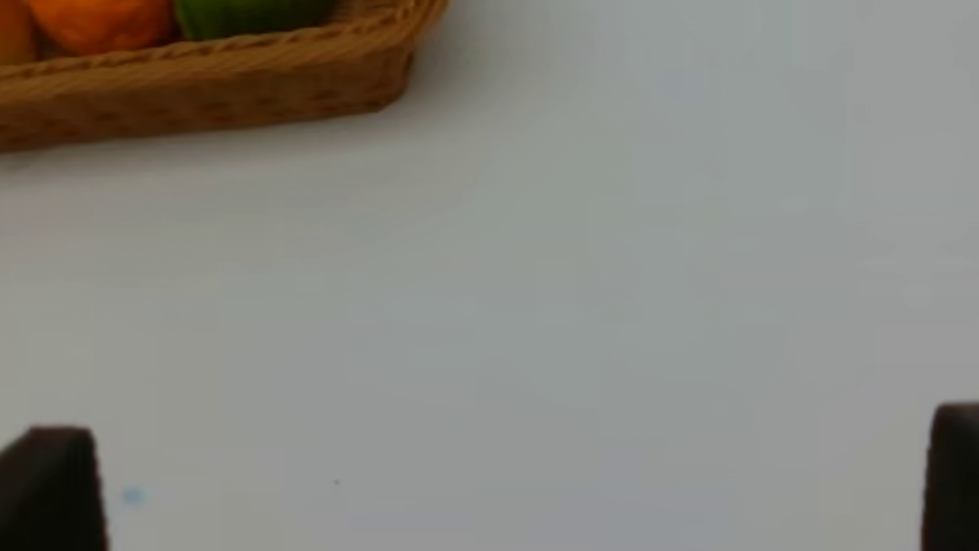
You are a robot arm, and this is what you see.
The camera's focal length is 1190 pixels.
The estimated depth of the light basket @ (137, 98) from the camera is 0.509 m.
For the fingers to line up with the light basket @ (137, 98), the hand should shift 0.144 m to the left.
